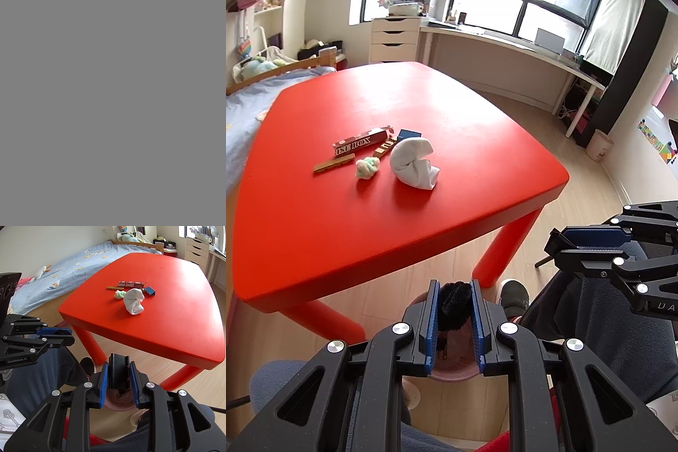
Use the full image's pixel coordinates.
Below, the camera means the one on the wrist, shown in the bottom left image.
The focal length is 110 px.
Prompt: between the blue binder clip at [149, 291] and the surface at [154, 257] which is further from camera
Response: My answer is the surface at [154, 257].

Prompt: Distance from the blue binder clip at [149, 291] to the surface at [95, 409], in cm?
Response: Best guess: 65.3 cm.

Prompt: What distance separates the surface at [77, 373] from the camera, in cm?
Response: The camera is 35.7 cm from the surface at [77, 373].

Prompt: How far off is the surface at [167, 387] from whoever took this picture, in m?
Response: About 0.454 m from the camera.

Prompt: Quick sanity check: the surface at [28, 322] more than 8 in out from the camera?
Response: nope

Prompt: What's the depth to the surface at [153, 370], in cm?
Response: Approximately 60.5 cm.

